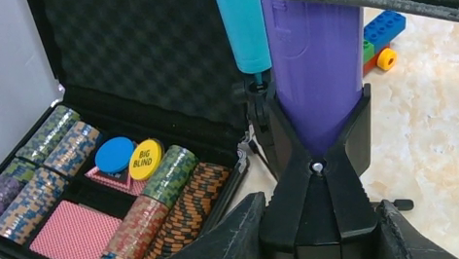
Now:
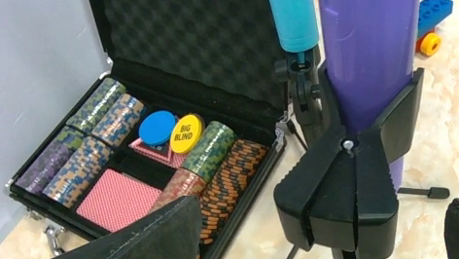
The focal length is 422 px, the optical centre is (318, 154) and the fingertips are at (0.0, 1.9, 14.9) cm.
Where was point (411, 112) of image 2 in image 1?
[367, 129]
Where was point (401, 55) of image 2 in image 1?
[350, 77]
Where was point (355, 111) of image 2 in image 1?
[314, 133]
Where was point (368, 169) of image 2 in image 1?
[340, 187]
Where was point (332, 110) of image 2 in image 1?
[290, 135]
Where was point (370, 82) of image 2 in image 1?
[322, 105]
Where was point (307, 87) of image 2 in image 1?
[266, 108]
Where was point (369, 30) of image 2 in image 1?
[320, 53]
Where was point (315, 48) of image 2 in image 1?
[272, 69]
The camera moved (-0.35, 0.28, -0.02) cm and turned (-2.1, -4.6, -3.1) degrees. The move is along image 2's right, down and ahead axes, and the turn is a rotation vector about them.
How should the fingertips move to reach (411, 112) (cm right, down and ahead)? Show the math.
In image 1: (367, 129)
Lens distortion: small
Without the rotation = (367, 129) rotated by (2.1, 4.6, 3.1) degrees = (404, 117)
Shift in x = 404 − 411 = -7 px, too small to triangulate
Depth by eye ≈ 17.1 cm
Right of the camera = (x − centre x) × depth ÷ focal length = (411 − 318) × 17.1 ÷ 422 = 3.8 cm
Down from the camera = (y − centre y) × depth ÷ focal length = (112 − 154) × 17.1 ÷ 422 = -1.7 cm
Offset = (right, down, depth) − fingertips = (3.8, -1.7, 17.1) − (0.0, 1.9, 14.9) = (3.8, -3.6, 2.2) cm
Would the fingertips close on that exact spot? no
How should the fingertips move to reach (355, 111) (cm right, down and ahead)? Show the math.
In image 1: (314, 133)
Lens distortion: small
Without the rotation = (314, 133) rotated by (2.1, 4.6, 3.1) degrees = (350, 118)
Shift in y = 118 − 111 = 7 px, too small to triangulate
Depth by eye ≈ 16.6 cm
Right of the camera = (x − centre x) × depth ÷ focal length = (355 − 318) × 16.6 ÷ 422 = 1.5 cm
Down from the camera = (y − centre y) × depth ÷ focal length = (111 − 154) × 16.6 ÷ 422 = -1.7 cm
Offset = (right, down, depth) − fingertips = (1.5, -1.7, 16.6) − (0.0, 1.9, 14.9) = (1.5, -3.6, 1.7) cm
Would the fingertips close on that exact spot? no
